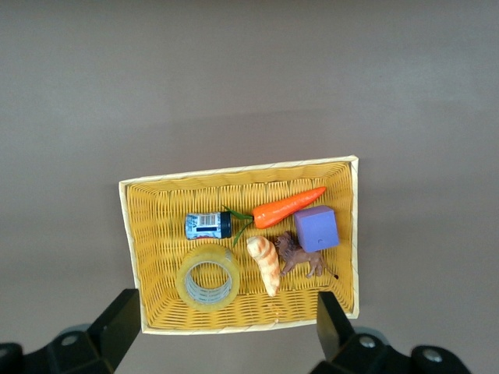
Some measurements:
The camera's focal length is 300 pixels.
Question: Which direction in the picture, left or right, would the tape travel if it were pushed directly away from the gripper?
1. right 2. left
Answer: 2. left

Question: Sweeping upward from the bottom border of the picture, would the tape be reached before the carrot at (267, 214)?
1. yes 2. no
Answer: 1. yes

